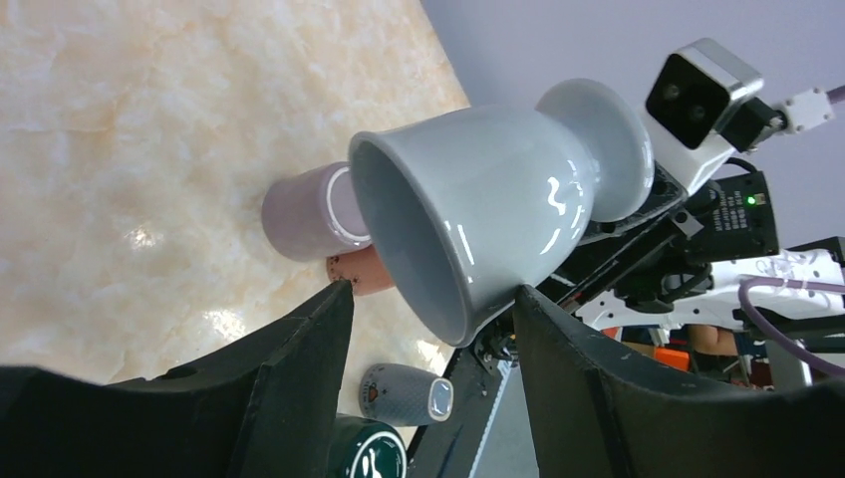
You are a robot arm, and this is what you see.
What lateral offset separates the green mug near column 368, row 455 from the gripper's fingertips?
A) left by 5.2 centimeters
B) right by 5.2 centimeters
A)
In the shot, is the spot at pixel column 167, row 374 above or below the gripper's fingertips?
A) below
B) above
A)
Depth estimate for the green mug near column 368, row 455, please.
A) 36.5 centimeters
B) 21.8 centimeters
A)
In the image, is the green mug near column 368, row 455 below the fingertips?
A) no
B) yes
B)
